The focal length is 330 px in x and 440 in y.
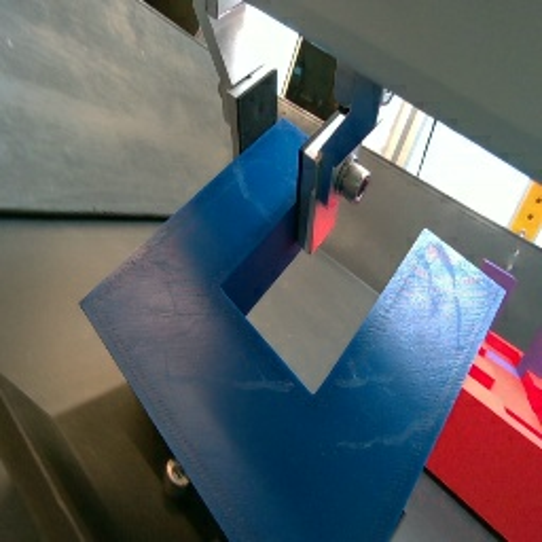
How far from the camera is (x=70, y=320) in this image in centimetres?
18.3

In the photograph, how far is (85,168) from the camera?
278mm

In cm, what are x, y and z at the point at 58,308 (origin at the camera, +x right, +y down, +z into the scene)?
(-11.8, 1.6, 18.6)

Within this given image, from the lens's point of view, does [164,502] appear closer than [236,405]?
No

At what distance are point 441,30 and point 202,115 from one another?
0.419m

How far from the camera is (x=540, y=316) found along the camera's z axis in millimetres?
438

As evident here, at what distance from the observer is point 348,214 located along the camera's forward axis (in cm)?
54.5

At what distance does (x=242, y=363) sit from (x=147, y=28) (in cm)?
39.6

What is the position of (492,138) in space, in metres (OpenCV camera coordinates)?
(0.042, -0.018, 0.060)

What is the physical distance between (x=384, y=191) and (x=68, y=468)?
50.2cm

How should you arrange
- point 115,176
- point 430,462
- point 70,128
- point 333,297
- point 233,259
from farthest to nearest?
point 333,297, point 115,176, point 70,128, point 430,462, point 233,259

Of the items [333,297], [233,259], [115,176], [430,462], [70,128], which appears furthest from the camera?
[333,297]

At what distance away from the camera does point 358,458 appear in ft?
0.279

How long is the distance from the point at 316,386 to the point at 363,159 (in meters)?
0.373

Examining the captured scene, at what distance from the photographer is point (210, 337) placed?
0.329 ft

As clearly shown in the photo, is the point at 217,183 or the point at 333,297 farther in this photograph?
the point at 333,297

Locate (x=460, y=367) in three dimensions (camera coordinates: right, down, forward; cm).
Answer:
(5.7, 2.1, 9.6)

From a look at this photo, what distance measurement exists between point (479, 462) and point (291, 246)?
0.576ft

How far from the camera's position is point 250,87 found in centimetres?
12.7

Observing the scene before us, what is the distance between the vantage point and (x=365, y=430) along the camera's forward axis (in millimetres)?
88

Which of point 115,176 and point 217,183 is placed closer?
point 217,183

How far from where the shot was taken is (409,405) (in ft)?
0.298

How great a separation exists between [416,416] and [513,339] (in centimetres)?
47.2
